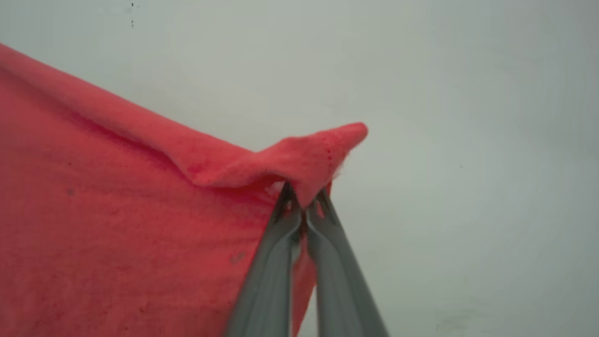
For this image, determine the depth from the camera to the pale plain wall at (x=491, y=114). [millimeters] 378 millimeters
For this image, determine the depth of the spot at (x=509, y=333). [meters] 0.472 meters
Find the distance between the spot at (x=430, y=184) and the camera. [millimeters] 412 millimeters
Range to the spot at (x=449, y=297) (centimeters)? 46.6 centimeters
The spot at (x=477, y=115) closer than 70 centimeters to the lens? yes
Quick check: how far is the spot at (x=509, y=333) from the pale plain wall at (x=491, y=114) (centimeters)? 42.1 centimeters
